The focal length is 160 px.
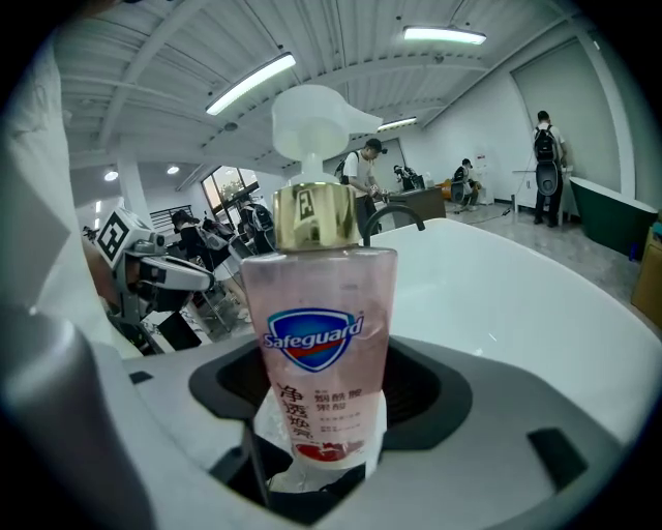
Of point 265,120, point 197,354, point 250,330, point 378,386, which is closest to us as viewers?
point 197,354

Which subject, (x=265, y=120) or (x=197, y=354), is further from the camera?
(x=265, y=120)

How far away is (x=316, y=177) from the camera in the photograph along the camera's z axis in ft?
0.266

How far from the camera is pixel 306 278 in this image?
0.210 feet

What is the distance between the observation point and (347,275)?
0.066 metres

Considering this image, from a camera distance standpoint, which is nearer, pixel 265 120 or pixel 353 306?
pixel 353 306

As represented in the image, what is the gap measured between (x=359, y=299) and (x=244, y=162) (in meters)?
4.788

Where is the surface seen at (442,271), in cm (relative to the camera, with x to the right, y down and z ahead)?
(83.3, 8.3, 101.2)

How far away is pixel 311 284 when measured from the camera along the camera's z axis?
6.4 cm

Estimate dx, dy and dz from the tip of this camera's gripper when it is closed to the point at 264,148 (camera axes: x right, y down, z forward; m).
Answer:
(-1.638, -2.855, 3.133)

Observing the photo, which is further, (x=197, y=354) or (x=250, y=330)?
(x=250, y=330)

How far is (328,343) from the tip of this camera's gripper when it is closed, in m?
0.041

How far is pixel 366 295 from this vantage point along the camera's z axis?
70 millimetres

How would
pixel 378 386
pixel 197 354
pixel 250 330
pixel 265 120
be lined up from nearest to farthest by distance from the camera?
pixel 197 354
pixel 378 386
pixel 250 330
pixel 265 120

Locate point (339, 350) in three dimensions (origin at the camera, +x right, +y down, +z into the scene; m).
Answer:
(0.005, 0.043, 0.069)

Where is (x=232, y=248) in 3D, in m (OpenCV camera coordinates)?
(-1.049, -0.124, 1.511)

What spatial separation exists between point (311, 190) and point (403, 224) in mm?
2212

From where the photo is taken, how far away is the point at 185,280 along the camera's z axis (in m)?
0.165

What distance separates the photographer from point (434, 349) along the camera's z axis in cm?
6.6

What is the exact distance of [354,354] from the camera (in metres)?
0.071

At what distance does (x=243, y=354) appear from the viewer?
69 millimetres

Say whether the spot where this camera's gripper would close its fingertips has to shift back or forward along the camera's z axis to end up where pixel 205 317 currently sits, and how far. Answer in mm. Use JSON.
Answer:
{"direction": "forward", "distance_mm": 1610}

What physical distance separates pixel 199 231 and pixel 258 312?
1.784 metres

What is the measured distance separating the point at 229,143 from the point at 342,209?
3845 millimetres

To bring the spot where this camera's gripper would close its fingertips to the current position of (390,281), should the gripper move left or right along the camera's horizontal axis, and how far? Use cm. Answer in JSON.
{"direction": "right", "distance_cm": 3.8}

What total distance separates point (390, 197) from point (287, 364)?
2.405 metres
